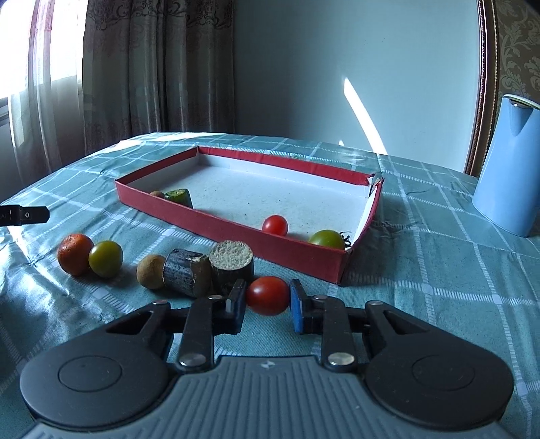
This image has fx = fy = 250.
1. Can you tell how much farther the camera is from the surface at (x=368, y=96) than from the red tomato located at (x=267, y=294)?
By about 788 mm.
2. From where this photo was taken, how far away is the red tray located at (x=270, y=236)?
Roughly 204 mm from the viewpoint.
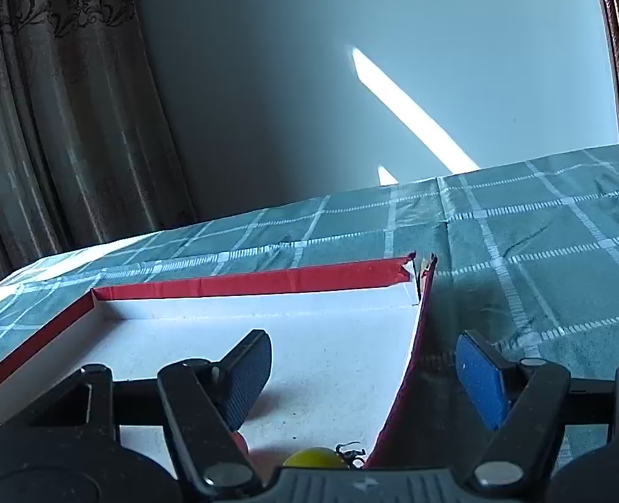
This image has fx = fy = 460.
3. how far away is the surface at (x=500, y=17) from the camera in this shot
819 mm from the camera.
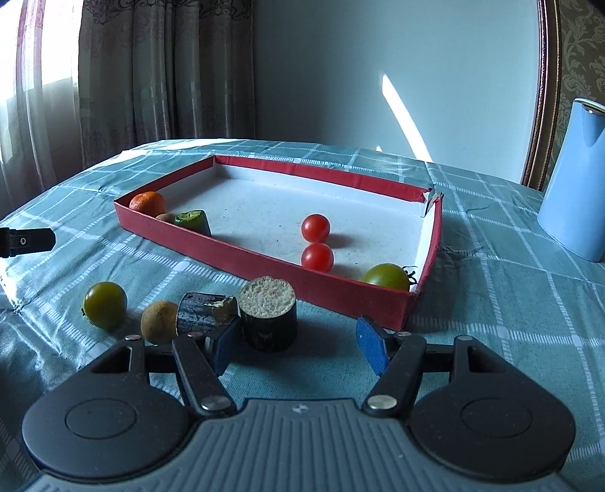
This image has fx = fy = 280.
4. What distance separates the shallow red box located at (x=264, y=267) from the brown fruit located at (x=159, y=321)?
It's about 80 mm.
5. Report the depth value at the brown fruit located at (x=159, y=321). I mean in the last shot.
The camera is 151 mm from the brown fruit located at (x=159, y=321).
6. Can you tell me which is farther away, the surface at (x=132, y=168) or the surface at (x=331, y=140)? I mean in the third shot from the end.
the surface at (x=331, y=140)
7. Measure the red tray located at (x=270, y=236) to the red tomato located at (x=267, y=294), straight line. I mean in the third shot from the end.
They're about 85 mm apart.
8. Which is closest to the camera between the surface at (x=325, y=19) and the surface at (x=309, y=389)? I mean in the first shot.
The surface at (x=309, y=389) is nearer.
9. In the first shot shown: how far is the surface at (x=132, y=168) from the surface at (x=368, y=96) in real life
943 mm or so.
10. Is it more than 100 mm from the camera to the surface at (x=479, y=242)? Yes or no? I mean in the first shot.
Yes
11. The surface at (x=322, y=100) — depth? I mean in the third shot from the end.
Looks like 1043 mm.
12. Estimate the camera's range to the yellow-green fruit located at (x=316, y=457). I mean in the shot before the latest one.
166 mm from the camera.
